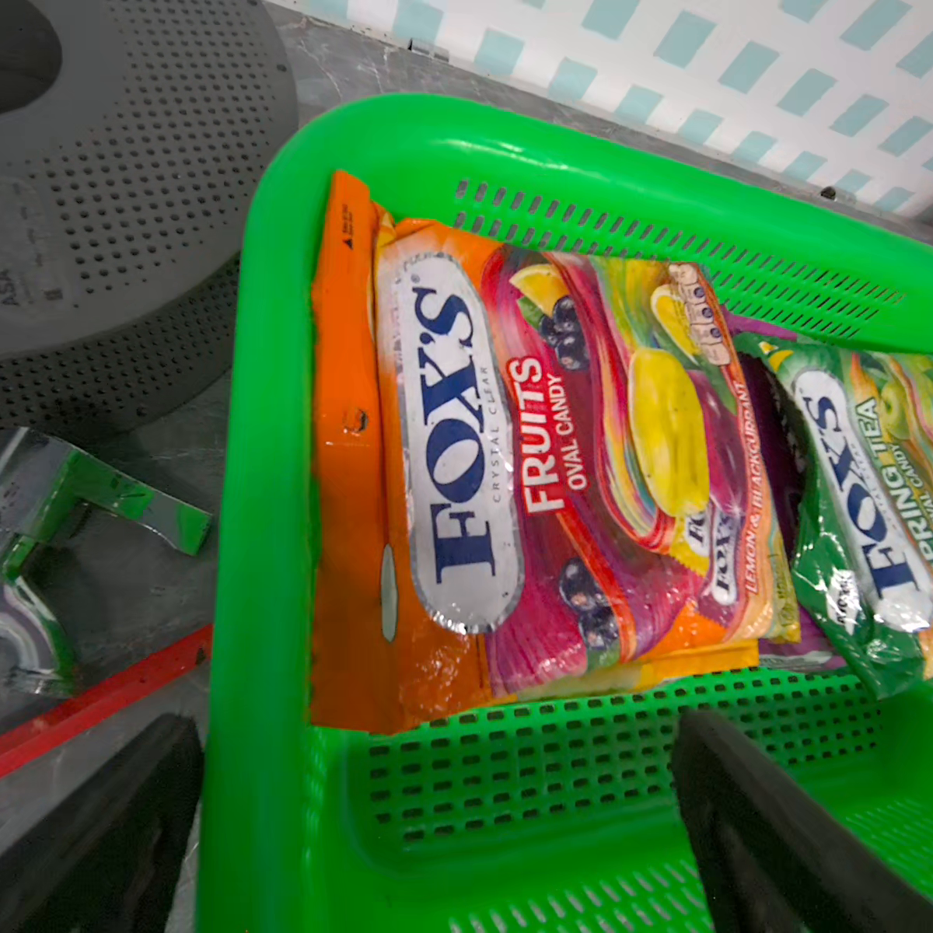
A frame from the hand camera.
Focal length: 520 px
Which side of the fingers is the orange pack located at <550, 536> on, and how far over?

3.4 centimetres to the right.

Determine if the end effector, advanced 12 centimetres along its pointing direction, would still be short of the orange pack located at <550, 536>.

Nope.

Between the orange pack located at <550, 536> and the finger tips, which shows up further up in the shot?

The orange pack located at <550, 536>.

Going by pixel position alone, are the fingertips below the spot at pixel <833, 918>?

Nope.

